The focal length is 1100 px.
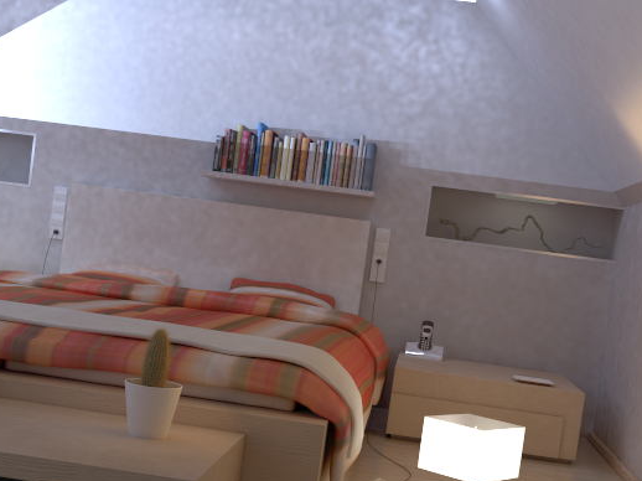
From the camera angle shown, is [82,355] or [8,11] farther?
[8,11]

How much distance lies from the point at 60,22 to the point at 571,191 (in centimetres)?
292

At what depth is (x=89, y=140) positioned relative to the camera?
240 inches

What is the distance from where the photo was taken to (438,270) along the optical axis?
19.3ft

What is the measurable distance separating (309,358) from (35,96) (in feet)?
11.5

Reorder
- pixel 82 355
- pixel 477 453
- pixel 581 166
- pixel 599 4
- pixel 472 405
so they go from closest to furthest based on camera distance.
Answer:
pixel 82 355
pixel 477 453
pixel 599 4
pixel 472 405
pixel 581 166

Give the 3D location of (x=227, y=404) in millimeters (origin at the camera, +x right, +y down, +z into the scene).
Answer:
(-261, 458, 3041)

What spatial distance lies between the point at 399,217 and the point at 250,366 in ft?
9.71

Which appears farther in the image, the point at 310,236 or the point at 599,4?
the point at 310,236

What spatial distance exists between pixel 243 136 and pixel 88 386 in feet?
9.61

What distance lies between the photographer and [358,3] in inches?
235

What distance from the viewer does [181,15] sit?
6.06 metres

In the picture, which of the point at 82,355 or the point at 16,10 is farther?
the point at 16,10

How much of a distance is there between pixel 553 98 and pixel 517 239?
872 millimetres

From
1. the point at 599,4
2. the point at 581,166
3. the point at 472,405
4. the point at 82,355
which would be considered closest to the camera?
the point at 82,355

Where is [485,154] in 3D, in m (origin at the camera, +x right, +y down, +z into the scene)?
(0.87, -0.45, 5.88)

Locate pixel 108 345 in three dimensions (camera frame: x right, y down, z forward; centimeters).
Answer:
(-60, 30, 311)

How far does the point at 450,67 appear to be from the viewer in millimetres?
5907

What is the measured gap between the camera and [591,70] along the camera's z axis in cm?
455

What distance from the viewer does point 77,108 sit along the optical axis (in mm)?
6102

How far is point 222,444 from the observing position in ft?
8.96

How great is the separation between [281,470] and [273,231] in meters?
3.05

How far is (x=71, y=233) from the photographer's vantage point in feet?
19.6
